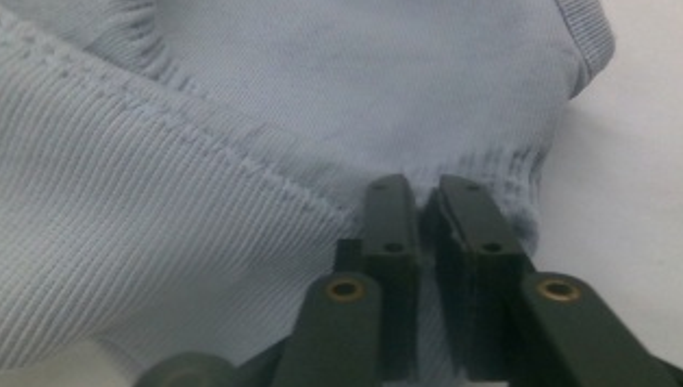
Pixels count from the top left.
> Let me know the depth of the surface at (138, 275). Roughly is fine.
Relative to the camera, the surface at (138, 275) sits at a depth of 4 inches.
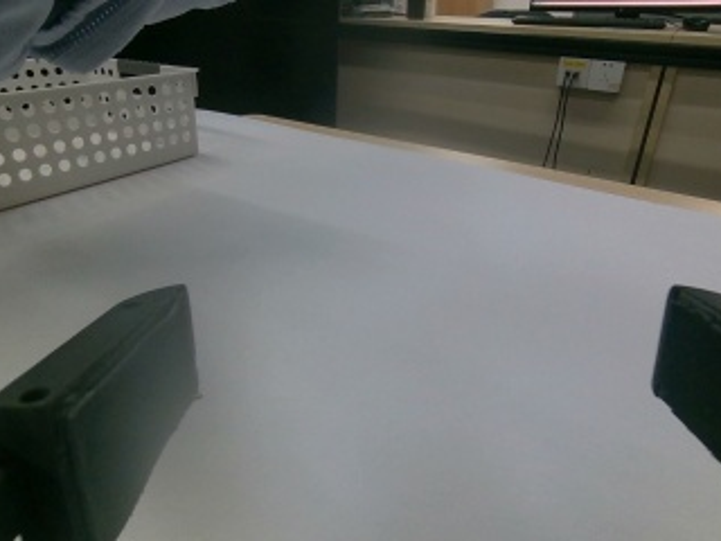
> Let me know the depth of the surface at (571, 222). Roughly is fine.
Relative to the camera, the surface at (571, 222) sits at a depth of 14 inches.
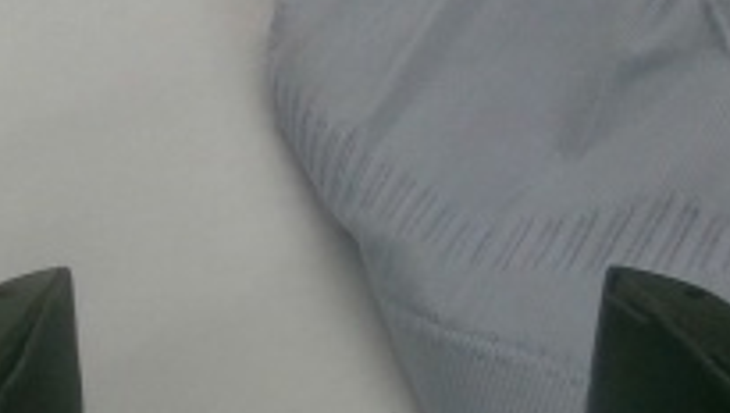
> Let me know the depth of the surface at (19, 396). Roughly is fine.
Relative to the camera, the surface at (19, 396) sits at a depth of 3 inches.
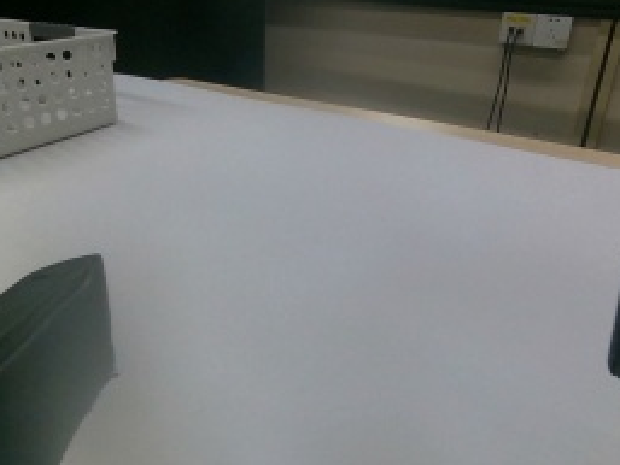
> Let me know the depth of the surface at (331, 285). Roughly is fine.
Relative to the camera, the surface at (331, 285) sits at a depth of 11 inches.
